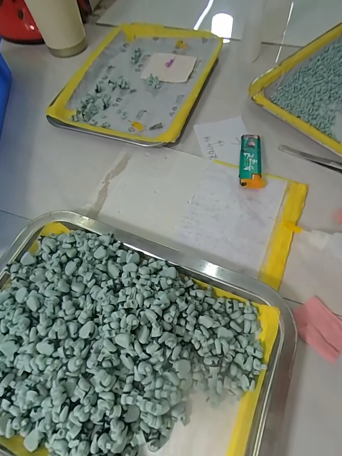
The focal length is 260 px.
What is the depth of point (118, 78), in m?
0.366
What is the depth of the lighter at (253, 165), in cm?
29.6
